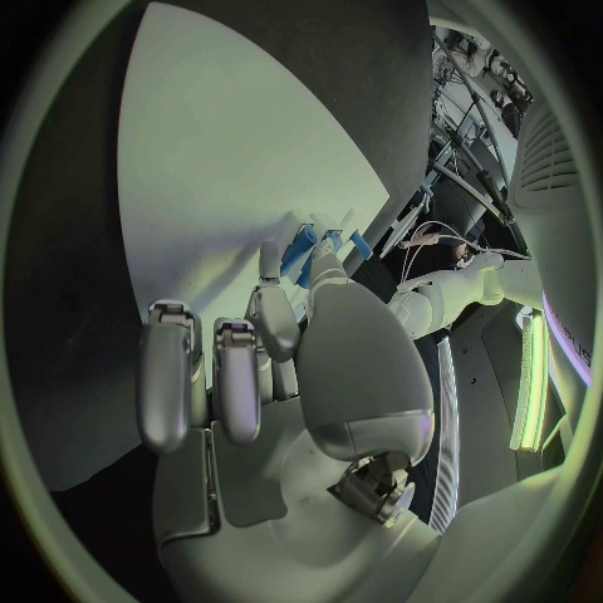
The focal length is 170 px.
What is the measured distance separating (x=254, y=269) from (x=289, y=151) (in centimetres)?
8.7

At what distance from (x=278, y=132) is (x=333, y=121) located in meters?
0.05

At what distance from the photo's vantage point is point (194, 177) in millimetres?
62

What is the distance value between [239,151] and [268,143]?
17 millimetres

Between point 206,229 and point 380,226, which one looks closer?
point 206,229

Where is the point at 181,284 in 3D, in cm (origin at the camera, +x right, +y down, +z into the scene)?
(-7.8, -0.9, 9.9)

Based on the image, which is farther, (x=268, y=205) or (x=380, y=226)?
(x=380, y=226)

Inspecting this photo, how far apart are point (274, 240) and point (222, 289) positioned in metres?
0.06

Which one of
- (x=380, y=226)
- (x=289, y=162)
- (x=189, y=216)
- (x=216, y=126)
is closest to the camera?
(x=216, y=126)

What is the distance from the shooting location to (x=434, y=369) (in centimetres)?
201.6

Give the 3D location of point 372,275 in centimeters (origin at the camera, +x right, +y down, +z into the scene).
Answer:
(92.7, -24.8, 194.4)

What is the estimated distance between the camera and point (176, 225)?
0.07 m

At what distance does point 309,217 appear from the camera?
146mm

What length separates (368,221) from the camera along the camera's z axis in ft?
0.99

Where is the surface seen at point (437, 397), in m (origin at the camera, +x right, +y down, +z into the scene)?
(2.049, 1.126, 1.795)

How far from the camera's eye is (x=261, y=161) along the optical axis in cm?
8.2

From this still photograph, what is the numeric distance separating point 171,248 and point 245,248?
0.186 feet

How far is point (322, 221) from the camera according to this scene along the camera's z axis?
0.504 feet

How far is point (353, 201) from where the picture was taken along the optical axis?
0.20m

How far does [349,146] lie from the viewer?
0.12m

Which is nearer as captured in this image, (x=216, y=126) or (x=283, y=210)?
(x=216, y=126)

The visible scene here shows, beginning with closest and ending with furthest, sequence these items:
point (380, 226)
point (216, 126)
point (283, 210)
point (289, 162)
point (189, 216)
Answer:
point (216, 126) → point (189, 216) → point (289, 162) → point (283, 210) → point (380, 226)

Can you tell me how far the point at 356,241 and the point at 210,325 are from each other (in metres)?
0.23
